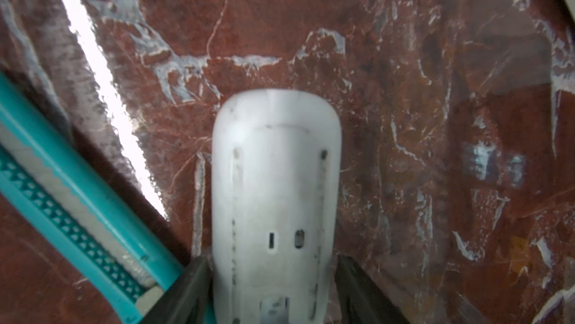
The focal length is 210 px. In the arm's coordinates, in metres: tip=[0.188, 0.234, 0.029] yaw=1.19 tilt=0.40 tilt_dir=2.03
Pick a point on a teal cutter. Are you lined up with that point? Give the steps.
Teal cutter: pixel (56, 196)
Going straight down, the gripper lands at: (274, 267)
Error right in the image ≈ -0.083 m
Error up in the image ≈ 0.033 m
Image right, in the arm's axes = (cos(yaw), sin(yaw)) = (cos(1.19), sin(1.19)) = (0.372, 0.928)
Image up, in the arm's axes = (-sin(yaw), cos(yaw)) = (-0.928, 0.372)
Move = error right × image right + error up × image up = -0.083 × (0.372, 0.928) + 0.033 × (-0.928, 0.372) = (-0.061, -0.065) m
New position = tip + move = (0.188, 0.234) + (-0.061, -0.065) = (0.127, 0.169) m
Length of the move = √((-0.061)² + (-0.065)²) = 0.089 m
Lined up (within 0.02 m)? 0.089 ≥ 0.02, so no
